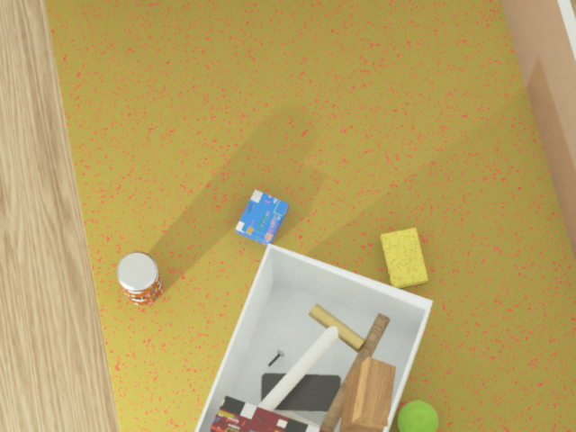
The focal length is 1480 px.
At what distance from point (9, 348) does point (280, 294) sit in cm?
95.8

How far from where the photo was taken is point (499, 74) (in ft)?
9.53

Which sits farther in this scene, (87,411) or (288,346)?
(87,411)

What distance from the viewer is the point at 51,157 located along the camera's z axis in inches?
142.24

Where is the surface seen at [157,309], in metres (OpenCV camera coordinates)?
(-0.245, 0.174, 2.763)

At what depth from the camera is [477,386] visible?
2.71 m

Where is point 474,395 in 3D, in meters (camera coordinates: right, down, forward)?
(0.341, 0.328, 2.702)

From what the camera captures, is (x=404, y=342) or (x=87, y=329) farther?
(x=87, y=329)

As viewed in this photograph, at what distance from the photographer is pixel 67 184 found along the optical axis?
3.59m

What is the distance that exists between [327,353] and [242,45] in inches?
25.42

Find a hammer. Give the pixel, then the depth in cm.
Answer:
(314, 354), 256.3 cm

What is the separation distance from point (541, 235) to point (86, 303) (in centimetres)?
119.3

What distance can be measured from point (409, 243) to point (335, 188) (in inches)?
7.20

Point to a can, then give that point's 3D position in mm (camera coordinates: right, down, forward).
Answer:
[139, 278], at (-267, 113, 2668)

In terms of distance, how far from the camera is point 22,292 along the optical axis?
3505mm

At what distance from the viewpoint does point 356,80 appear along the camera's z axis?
290.4 centimetres

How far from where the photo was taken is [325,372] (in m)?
2.72

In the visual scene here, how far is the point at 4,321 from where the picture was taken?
3483mm
